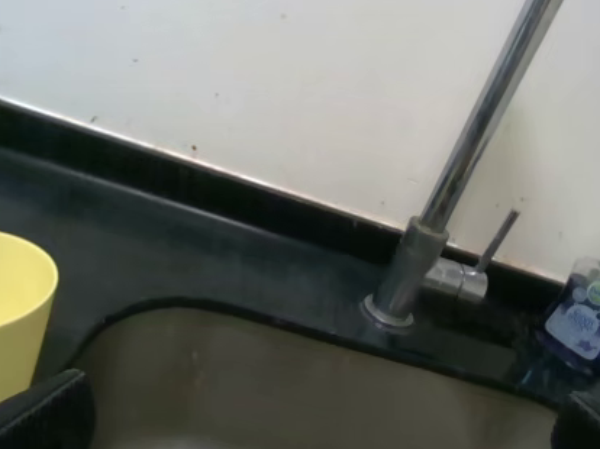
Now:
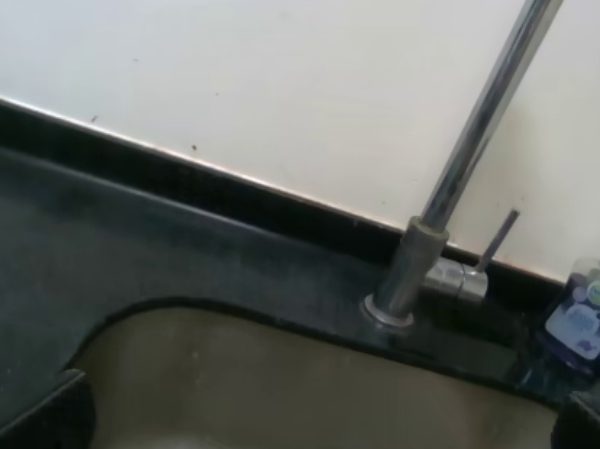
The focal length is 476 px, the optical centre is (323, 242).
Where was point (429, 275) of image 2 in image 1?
[429, 276]
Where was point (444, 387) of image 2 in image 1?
[443, 387]
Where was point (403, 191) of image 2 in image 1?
[402, 192]
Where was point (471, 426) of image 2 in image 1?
[471, 426]
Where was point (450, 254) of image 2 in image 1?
[449, 254]
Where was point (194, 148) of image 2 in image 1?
[194, 148]
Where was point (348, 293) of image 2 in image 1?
[348, 293]
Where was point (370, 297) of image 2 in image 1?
[370, 297]
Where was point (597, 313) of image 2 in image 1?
[597, 313]
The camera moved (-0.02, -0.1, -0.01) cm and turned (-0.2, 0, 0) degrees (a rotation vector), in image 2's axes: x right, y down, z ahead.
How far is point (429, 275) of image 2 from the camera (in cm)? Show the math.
In image 1: (429, 276)
Lens distortion: small
With the camera's turn undone = (429, 276) rotated by (0.2, 0, 0) degrees = (429, 274)
Disparity in y = 274 - 275 = -1 px, too small to triangulate
Depth ~ 42.0 cm
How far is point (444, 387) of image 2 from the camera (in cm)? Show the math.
In image 1: (443, 387)
Lens distortion: small
With the camera's turn undone = (443, 387) rotated by (0.2, 0, 0) degrees = (443, 385)
Disparity in y = 385 - 387 = -2 px, too small to triangulate
Depth ~ 40.4 cm
